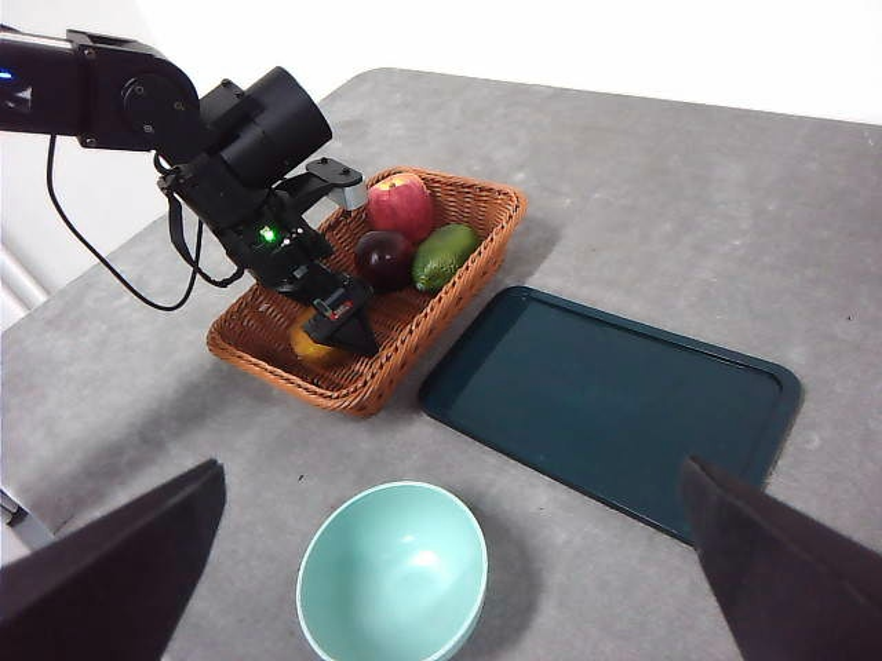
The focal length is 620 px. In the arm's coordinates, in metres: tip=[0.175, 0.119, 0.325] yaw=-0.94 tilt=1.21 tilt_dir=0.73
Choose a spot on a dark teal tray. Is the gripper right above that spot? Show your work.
Dark teal tray: at (598, 398)
Spot straight below the gripper: below the picture
Gap right in the picture ~ 0.047 m
Gap up in the picture ~ 0.256 m
Picture right, in the arm's axes = (cos(yaw), sin(yaw)) = (cos(-0.94), sin(-0.94)) = (0.590, -0.808)
Picture up, in the arm's axes = (-sin(yaw), cos(yaw)) = (0.808, 0.590)
Move = gap right * picture right + gap up * picture up = 0.047 * (0.590, -0.808) + 0.256 * (0.808, 0.590) = (0.235, 0.113) m
Target = tip + move = (0.175, 0.119) + (0.235, 0.113) = (0.410, 0.232) m
Length of the move = sqrt(0.235**2 + 0.113**2) = 0.261 m
Lined up (within 0.02 m)? 0.261 >= 0.02, so no
